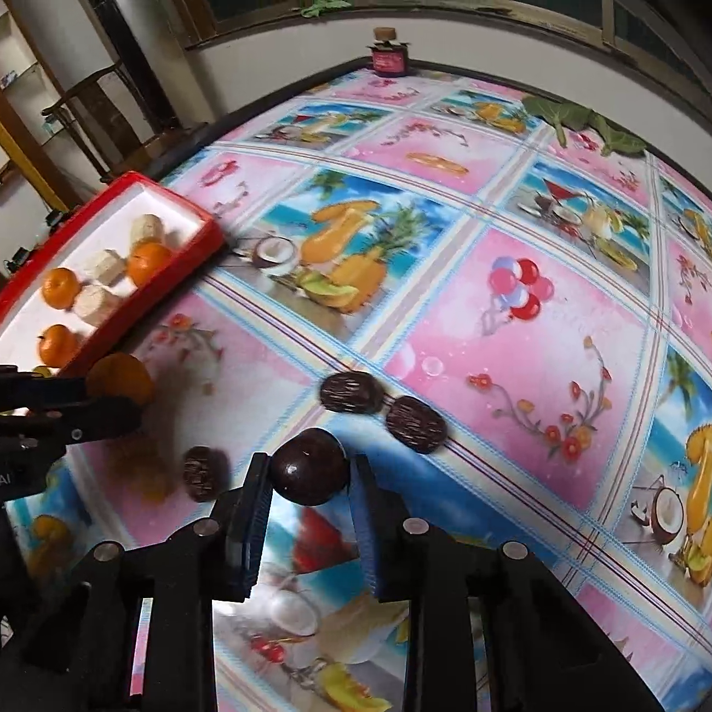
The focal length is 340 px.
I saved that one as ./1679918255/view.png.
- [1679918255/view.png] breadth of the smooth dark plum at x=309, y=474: 2.8 cm.
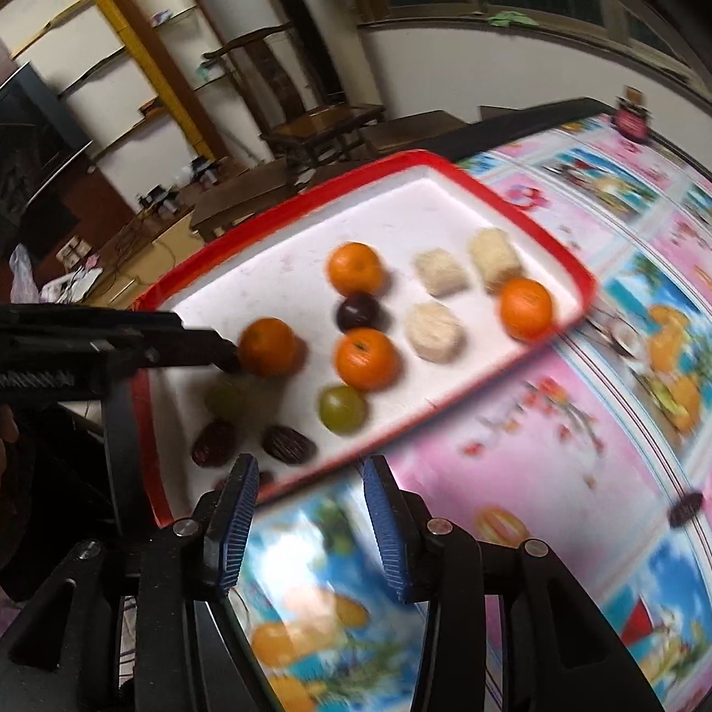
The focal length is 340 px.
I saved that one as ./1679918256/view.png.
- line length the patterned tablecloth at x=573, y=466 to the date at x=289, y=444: 15.6 cm.
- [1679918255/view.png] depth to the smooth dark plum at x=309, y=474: 11.0 cm.
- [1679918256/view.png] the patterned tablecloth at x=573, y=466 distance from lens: 13.2 cm.
